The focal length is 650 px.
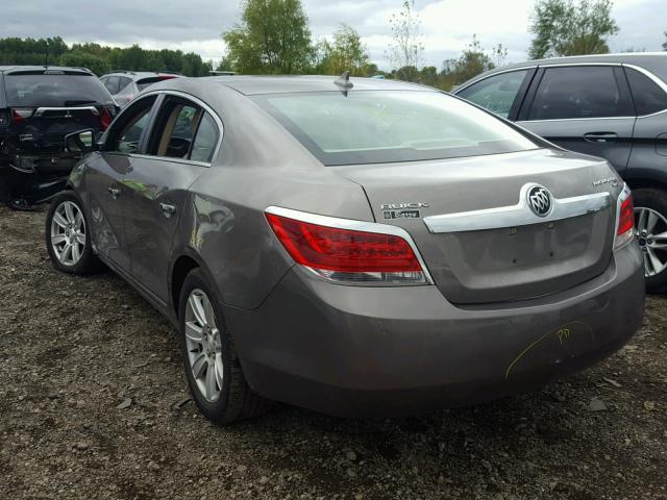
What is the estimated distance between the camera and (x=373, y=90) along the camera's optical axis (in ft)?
10.9

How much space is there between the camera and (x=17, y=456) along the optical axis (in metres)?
2.69

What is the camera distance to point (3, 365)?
11.7 feet

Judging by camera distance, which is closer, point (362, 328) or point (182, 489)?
point (362, 328)

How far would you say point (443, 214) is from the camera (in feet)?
7.11

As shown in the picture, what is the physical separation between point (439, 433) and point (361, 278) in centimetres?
106

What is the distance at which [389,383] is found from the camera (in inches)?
83.5

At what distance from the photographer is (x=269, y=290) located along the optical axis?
2281mm

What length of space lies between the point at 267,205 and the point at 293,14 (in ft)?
168

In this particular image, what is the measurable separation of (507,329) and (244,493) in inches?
45.3

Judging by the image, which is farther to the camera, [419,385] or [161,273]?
[161,273]

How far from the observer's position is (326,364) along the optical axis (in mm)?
2160

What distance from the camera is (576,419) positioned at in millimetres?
2947

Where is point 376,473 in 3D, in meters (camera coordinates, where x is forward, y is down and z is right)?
(2.55, 0.88, 0.17)

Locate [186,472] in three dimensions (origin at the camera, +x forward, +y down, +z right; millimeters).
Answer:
(2582, 883, -585)

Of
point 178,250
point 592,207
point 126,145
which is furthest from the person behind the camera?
point 126,145

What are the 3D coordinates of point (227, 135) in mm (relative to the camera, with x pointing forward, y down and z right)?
(2832, -497, -461)

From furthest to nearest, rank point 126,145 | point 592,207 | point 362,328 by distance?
point 126,145 > point 592,207 > point 362,328

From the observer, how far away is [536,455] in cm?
266

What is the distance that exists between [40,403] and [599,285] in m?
2.59

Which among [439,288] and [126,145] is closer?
[439,288]

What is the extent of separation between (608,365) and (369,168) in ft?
6.48

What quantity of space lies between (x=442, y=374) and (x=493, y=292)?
336mm
